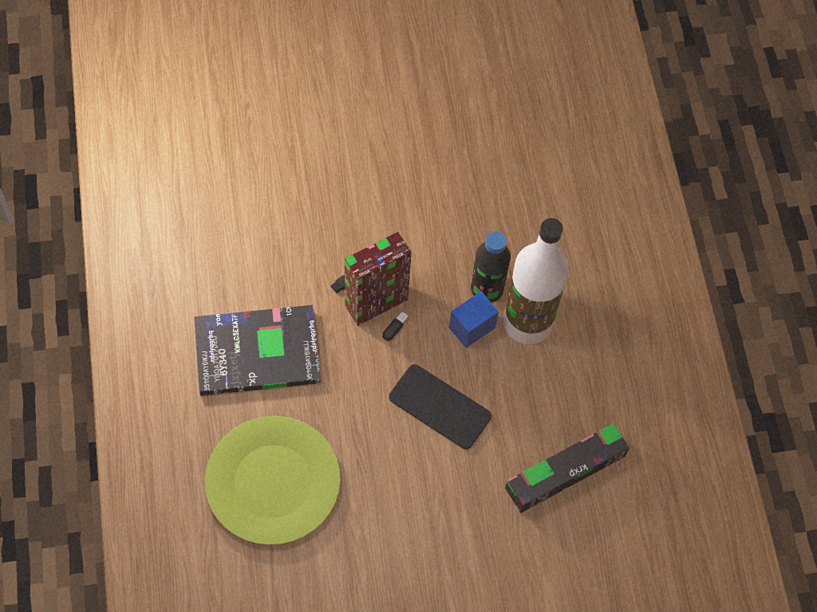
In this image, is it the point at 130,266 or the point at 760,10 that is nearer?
the point at 130,266

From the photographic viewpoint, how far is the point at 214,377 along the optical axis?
2191 millimetres

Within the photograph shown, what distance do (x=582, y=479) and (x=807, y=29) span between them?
1928 mm

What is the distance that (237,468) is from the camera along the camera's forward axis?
7.037 ft

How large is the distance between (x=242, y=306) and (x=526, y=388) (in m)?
0.447

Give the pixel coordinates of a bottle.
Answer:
(536, 286)

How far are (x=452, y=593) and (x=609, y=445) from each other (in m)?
0.309

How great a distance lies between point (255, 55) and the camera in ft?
8.057

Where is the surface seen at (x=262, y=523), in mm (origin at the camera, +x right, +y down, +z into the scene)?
(-206, 309, 2106)

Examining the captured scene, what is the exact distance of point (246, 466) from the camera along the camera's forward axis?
7.044 ft

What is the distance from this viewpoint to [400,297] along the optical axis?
2.249 meters

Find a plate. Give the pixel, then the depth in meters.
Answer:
[272, 480], 2.139 meters

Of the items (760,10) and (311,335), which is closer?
(311,335)

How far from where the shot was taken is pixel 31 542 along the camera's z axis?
10.033 feet

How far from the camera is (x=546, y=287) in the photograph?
2077 mm

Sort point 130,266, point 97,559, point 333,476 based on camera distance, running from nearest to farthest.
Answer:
point 333,476 < point 130,266 < point 97,559

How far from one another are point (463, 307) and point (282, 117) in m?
0.465

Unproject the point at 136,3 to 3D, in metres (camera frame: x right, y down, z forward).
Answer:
(-0.455, -0.507, 2.492)

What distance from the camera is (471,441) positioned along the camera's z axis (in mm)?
2170
